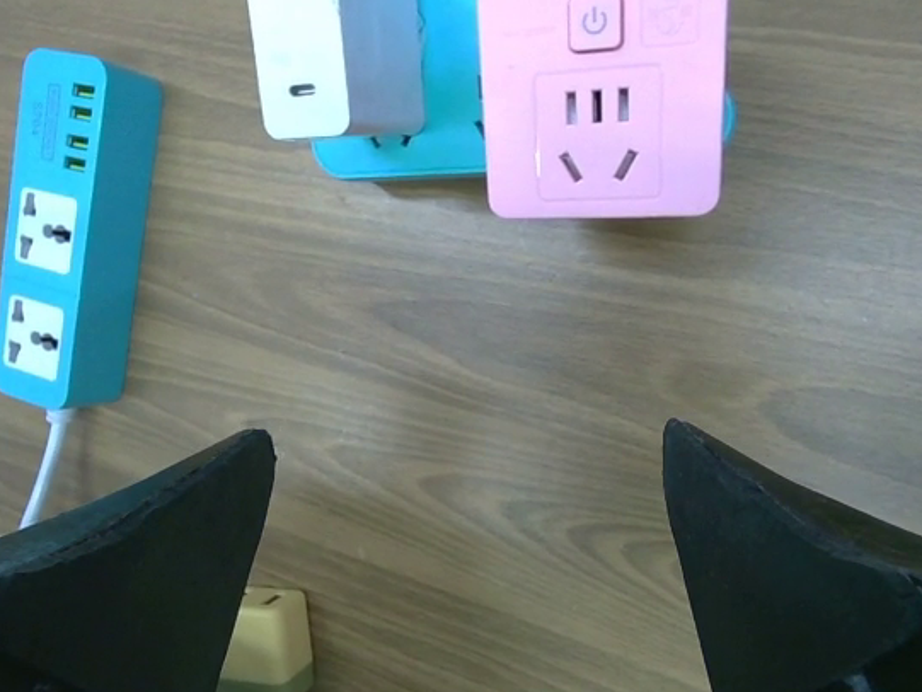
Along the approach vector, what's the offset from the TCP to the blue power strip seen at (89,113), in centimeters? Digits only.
18.5
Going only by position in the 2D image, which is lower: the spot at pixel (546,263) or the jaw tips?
The jaw tips.
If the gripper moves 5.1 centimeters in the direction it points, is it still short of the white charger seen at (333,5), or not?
Yes.
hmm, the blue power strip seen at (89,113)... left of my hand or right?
left
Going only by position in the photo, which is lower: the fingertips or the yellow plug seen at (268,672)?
The yellow plug seen at (268,672).
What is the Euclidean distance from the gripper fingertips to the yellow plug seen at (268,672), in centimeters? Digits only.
20.1
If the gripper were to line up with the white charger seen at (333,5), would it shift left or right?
left
